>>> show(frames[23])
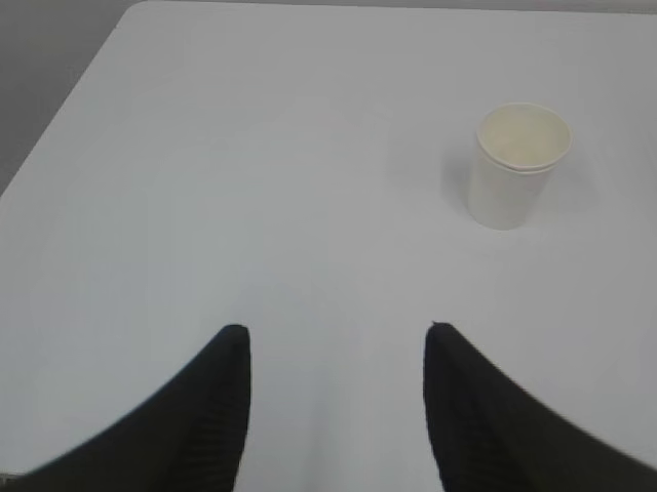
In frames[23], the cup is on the right.
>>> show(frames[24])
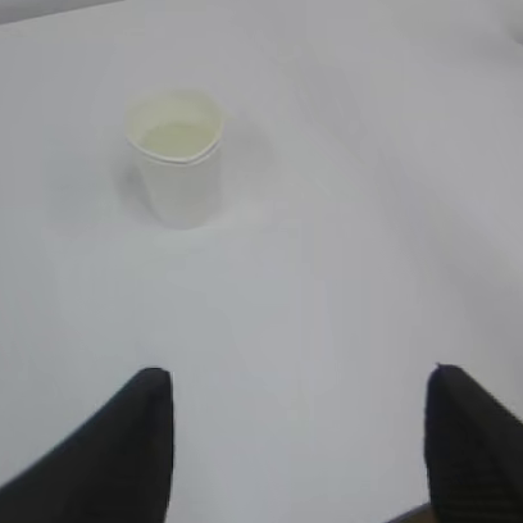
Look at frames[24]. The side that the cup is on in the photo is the left.
